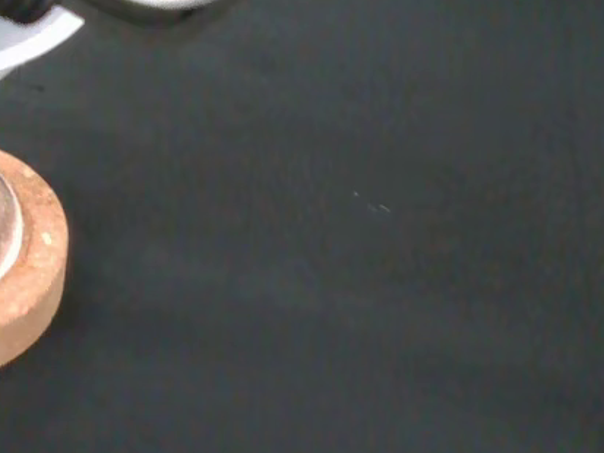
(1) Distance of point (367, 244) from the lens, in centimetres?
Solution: From the lens, point (367, 244) is about 37.8 centimeters away.
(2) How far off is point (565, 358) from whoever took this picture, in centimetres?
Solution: Along the camera's viewing axis, point (565, 358) is 37.3 centimeters out.
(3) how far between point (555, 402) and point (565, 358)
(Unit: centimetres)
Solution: The actual distance between point (555, 402) and point (565, 358) is close to 2.2 centimeters.
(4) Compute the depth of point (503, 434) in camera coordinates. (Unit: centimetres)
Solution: The distance between the lens and point (503, 434) is 34.5 centimeters.
